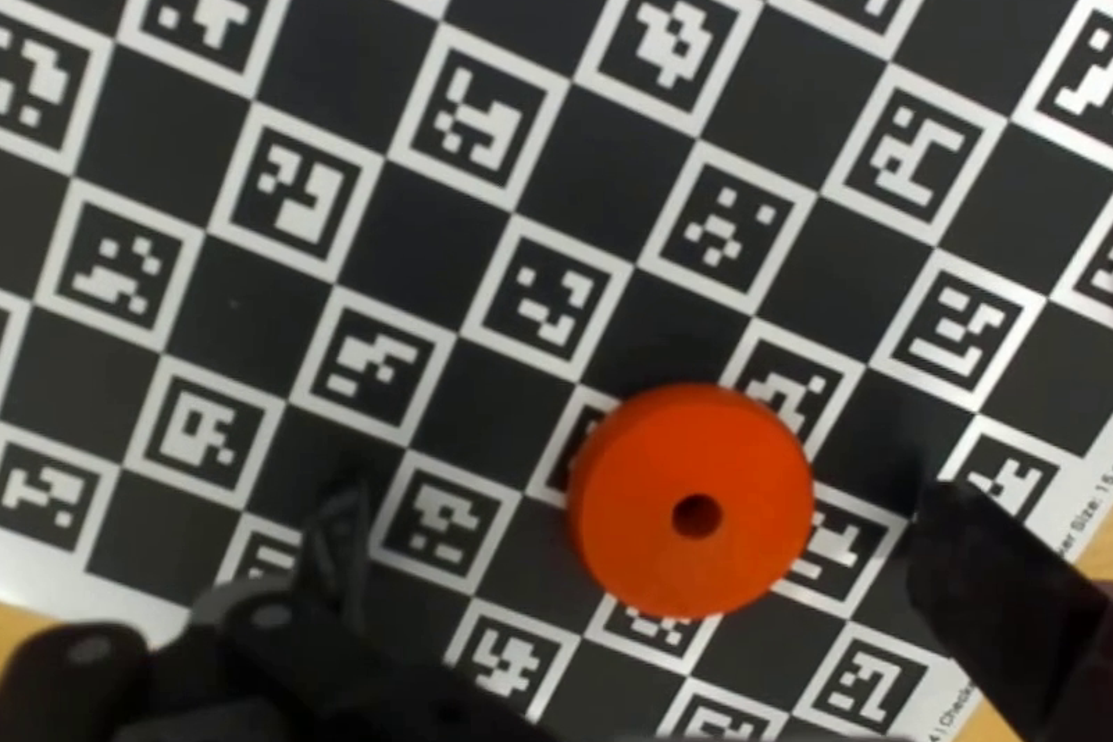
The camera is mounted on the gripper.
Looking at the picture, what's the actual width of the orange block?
From the image, the width of the orange block is estimated at 3.6 cm.
